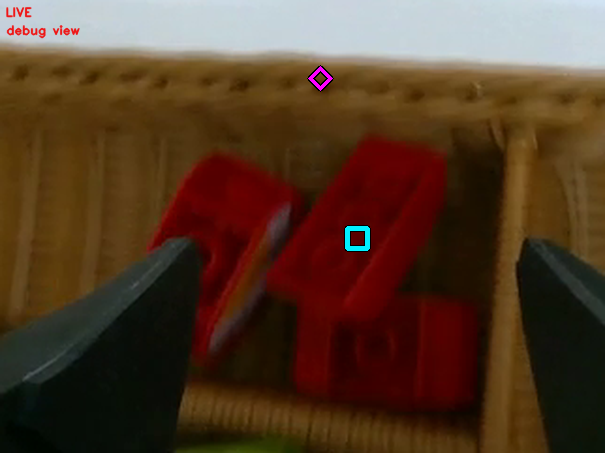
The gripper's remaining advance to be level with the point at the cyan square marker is 49 millimetres.
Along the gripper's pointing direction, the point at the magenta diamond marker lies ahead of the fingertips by 83 millimetres.
